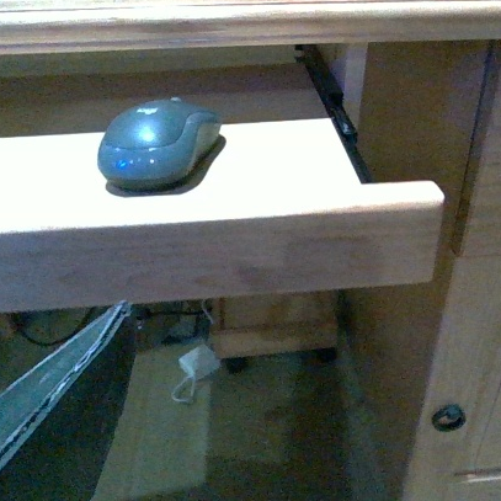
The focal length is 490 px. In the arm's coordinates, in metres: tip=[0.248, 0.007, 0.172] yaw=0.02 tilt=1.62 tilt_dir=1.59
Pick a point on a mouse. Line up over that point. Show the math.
Mouse: pixel (158, 143)
Spot straight below the gripper: (328, 499)
Offset right in the picture ≈ -0.077 m
Offset up in the picture ≈ 0.157 m
Picture right, in the arm's axes = (cos(yaw), sin(yaw)) = (cos(0.02), sin(0.02)) = (1.000, 0.020)
Picture up, in the arm's axes = (-sin(yaw), cos(yaw)) = (-0.020, 1.000)
Move = offset right · picture right + offset up · picture up = -0.077 · (1.000, 0.020) + 0.157 · (-0.020, 1.000) = (-0.080, 0.155) m
Goal = tip + move = (0.248, 0.007) + (-0.080, 0.155) = (0.168, 0.162) m
Length of the move = √((-0.080)² + 0.155²) = 0.174 m
Already lined up (within 0.02 m)? 0.174 ≥ 0.02, so no
